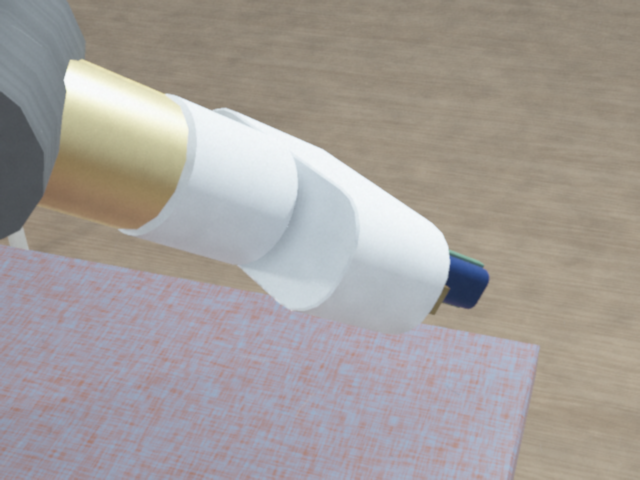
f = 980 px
Which is nearer in depth, the spot at <223, 275> or the spot at <82, 171>?
1. the spot at <82, 171>
2. the spot at <223, 275>
Answer: 1
Which is closer to where the photo was taken from, the spot at <459, 285> or the spot at <532, 35>?
1. the spot at <532, 35>
2. the spot at <459, 285>
Answer: 2
depth of the spot at <601, 15>
1. 147 centimetres
2. 412 centimetres
3. 88 centimetres
4. 246 centimetres
Answer: 4
Estimate the extra distance from the camera to the spot at <614, 28> compared with the spot at <367, 170>.
1. 48 centimetres
2. 28 centimetres
Answer: 1
